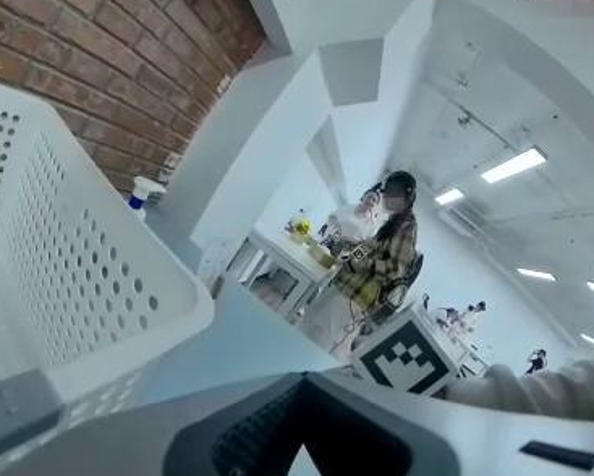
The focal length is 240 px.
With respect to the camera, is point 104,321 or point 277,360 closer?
point 104,321

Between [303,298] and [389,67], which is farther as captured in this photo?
[303,298]

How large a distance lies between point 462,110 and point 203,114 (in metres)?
3.023

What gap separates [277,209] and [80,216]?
1706 mm

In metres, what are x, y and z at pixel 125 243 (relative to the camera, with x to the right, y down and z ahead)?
(-0.110, 0.002, 0.140)

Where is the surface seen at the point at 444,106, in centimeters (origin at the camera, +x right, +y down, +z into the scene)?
(181.0, -166.8, 259.1)

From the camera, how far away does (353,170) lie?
253.1 centimetres

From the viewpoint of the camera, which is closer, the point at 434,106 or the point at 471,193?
the point at 434,106

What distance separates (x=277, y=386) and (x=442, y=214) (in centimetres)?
538.2

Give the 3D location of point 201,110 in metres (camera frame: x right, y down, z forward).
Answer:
(-0.315, -0.425, 0.743)

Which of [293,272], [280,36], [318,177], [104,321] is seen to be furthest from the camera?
[318,177]

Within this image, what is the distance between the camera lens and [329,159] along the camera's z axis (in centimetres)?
196.7

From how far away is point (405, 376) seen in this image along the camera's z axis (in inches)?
6.28

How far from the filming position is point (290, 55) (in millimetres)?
717

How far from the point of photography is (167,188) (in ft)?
2.686

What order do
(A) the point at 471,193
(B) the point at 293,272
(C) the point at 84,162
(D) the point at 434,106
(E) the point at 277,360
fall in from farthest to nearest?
(A) the point at 471,193 > (D) the point at 434,106 > (B) the point at 293,272 > (E) the point at 277,360 > (C) the point at 84,162

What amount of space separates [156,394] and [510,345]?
246.71 inches

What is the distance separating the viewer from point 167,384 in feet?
0.846

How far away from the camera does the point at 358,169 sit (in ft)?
8.894

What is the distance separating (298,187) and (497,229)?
4587 millimetres

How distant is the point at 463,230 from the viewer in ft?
14.429

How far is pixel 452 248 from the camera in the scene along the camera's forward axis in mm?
4475

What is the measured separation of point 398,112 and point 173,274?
3.228m
